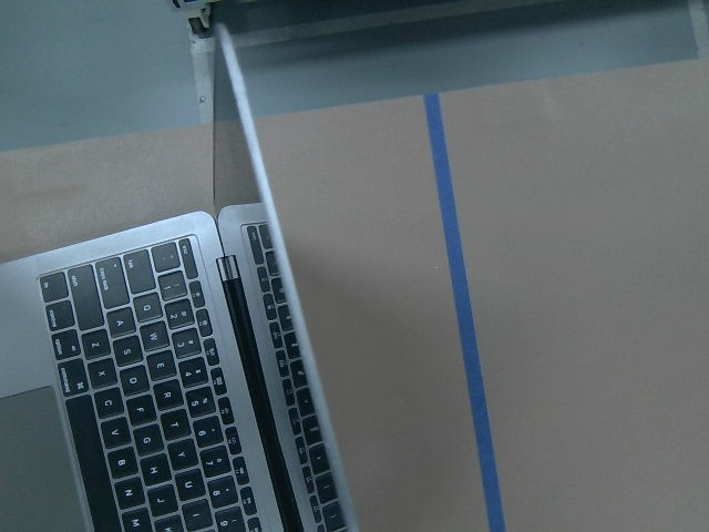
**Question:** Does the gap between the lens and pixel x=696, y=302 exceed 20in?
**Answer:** no

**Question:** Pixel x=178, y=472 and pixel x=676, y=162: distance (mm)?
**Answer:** approx. 385mm

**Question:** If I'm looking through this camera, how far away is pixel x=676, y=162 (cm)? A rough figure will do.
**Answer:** approx. 35cm

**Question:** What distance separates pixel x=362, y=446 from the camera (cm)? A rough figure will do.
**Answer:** approx. 34cm

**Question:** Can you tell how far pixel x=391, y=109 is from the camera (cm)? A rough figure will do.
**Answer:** approx. 35cm

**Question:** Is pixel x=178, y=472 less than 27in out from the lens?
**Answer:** yes

